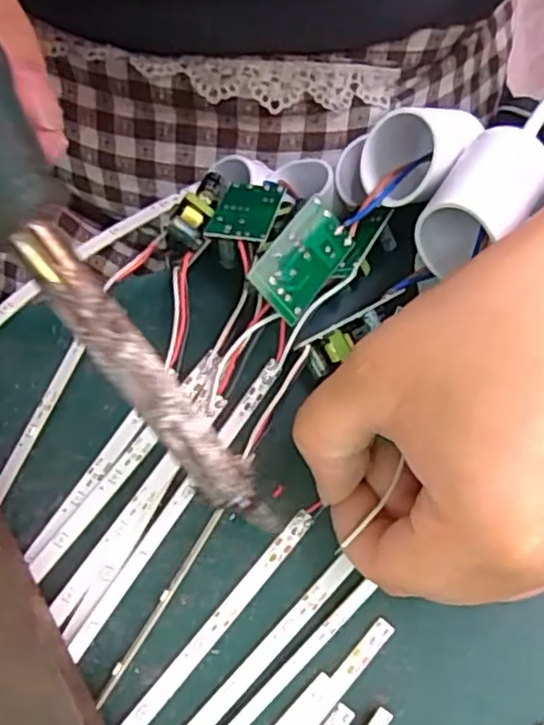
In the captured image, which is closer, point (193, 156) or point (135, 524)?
point (135, 524)

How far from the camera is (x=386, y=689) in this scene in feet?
0.62

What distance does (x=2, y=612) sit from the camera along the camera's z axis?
7.20 inches

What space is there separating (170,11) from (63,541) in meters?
0.21

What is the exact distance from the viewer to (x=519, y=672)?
0.19m

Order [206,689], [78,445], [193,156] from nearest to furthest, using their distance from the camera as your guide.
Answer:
[206,689], [78,445], [193,156]

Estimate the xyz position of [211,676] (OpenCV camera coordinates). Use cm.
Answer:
(-1.8, 9.7, 19.2)

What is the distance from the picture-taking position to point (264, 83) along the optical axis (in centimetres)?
30.1

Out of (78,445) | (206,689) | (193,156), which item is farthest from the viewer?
(193,156)

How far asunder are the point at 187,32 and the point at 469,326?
0.21 m

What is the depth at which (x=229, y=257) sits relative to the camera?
225 mm

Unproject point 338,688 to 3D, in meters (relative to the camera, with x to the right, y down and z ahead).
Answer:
(0.021, 0.100, 0.190)

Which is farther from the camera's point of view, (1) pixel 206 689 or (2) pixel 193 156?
(2) pixel 193 156

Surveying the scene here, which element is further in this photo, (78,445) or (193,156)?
(193,156)

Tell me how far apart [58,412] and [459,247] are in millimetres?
140

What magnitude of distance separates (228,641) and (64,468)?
7.8 cm

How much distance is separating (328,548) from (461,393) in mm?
79

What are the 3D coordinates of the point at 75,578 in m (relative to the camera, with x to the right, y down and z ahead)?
(-0.060, 0.068, 0.201)

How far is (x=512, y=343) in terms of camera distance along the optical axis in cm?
14.9

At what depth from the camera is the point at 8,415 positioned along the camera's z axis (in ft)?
0.73

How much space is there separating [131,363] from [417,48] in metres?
0.24

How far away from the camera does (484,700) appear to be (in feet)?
0.62

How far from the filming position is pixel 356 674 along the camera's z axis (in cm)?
19.1
